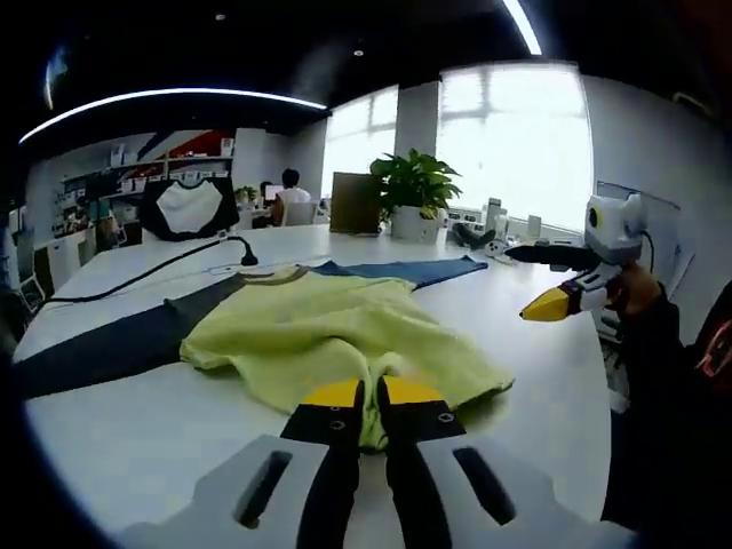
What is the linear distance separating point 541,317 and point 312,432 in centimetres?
20.5

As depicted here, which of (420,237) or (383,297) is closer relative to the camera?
(383,297)

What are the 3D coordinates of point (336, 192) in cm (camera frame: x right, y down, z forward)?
(-15.3, -32.1, 94.1)

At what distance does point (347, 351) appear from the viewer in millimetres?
164

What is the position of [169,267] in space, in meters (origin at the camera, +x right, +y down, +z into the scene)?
(-0.449, -0.009, 0.386)

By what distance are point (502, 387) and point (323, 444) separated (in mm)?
139

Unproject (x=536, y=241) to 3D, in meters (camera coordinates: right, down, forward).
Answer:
(0.234, -0.042, 0.285)

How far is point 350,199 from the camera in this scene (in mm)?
957

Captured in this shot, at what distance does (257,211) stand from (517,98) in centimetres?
326.8

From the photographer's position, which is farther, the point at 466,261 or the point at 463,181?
the point at 463,181

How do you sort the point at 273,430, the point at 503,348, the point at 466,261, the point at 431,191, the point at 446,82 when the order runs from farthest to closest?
the point at 446,82 → the point at 431,191 → the point at 466,261 → the point at 503,348 → the point at 273,430

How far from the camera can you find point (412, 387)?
9.7 cm

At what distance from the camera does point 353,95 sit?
124.69 inches

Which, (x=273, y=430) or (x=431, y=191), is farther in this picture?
(x=431, y=191)

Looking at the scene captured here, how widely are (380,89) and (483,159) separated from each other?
1.981 m

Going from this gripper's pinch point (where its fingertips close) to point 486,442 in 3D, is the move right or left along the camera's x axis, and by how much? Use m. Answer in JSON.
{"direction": "right", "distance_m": 0.036}

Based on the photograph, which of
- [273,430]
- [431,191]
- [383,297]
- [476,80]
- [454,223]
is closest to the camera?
[273,430]

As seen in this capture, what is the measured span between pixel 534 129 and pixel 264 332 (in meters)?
2.618

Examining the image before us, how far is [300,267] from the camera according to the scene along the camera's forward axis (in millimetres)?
432

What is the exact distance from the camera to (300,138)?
453.1cm

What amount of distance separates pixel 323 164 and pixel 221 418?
14.886ft

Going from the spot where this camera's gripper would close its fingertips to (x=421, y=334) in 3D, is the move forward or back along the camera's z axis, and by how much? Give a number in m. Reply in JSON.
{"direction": "forward", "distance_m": 0.059}

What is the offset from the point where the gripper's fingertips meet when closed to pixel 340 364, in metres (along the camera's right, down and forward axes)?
(-0.021, 0.014, 0.031)

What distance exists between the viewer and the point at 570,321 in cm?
27.8

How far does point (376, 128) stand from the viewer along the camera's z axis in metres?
3.093

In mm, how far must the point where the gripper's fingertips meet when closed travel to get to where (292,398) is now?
66

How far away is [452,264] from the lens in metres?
0.564
